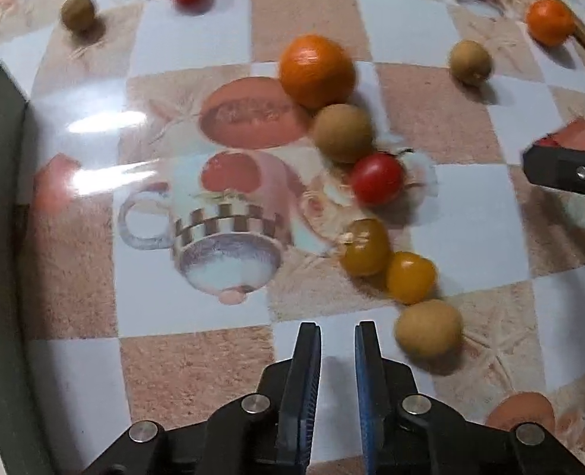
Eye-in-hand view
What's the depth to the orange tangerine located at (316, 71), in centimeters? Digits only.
14.0
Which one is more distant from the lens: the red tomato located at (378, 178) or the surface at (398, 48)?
surface at (398, 48)
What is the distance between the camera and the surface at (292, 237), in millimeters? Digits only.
153
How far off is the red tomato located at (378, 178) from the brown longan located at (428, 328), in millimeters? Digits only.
63
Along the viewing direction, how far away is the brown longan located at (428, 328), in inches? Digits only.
5.2
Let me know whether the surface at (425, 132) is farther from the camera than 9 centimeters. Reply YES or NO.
YES
